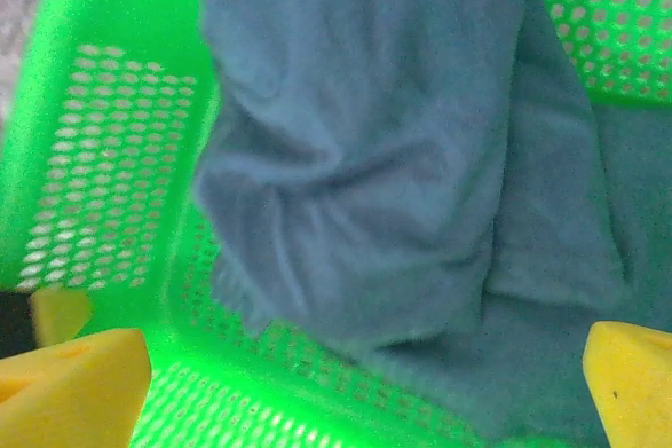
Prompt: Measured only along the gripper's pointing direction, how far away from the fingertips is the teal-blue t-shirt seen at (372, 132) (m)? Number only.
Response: 0.086

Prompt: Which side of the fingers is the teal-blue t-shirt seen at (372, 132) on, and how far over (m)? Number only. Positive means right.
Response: 0.003

